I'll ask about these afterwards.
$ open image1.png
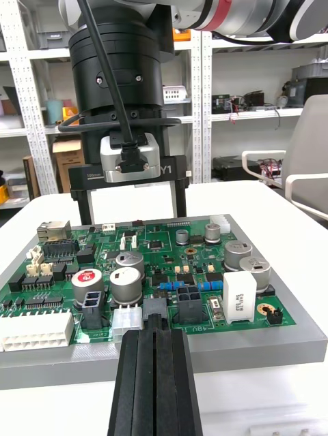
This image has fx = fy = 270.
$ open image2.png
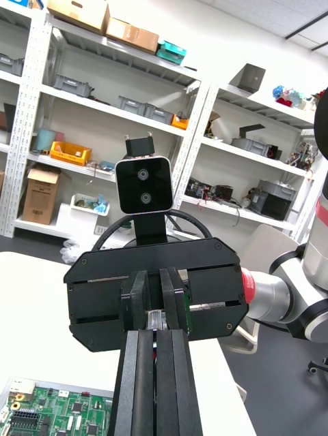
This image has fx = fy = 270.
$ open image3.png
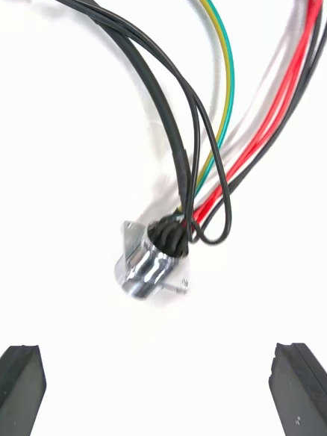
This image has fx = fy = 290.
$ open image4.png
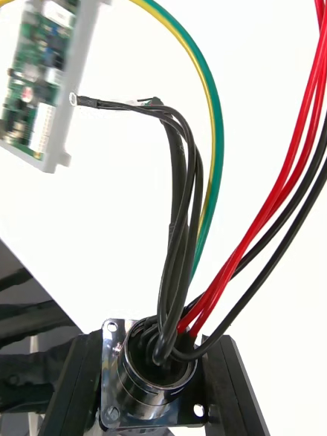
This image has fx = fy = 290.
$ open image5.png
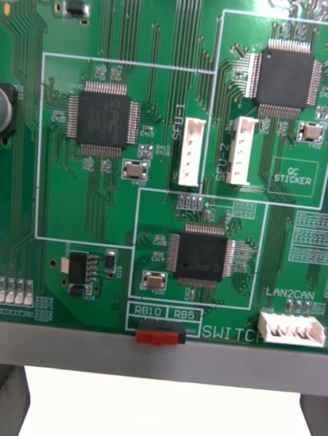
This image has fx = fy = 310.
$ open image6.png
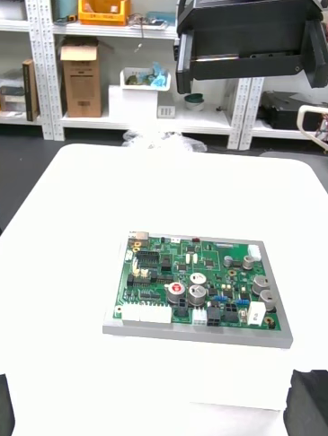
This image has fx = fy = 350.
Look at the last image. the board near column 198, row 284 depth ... 0.402 m
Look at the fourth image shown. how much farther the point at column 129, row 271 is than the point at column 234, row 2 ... 0.089 m
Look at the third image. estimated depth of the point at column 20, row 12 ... 0.125 m
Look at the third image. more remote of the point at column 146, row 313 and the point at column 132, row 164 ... The point at column 146, row 313
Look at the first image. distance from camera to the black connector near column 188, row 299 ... 0.142 m
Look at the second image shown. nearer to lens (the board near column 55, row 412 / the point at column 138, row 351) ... The point at column 138, row 351
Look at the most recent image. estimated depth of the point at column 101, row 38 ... 2.395 m
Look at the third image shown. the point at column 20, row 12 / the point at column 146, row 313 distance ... 0.160 m
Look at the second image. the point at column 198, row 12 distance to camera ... 2.276 m
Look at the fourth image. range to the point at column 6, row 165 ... 0.698 m
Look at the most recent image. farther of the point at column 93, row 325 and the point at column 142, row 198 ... The point at column 142, row 198
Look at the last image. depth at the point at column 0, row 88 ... 2.482 m
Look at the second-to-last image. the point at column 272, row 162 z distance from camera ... 0.061 m
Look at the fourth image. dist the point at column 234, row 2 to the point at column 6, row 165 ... 0.603 m
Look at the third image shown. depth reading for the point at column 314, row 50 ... 0.125 m
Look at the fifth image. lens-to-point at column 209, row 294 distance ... 0.067 m
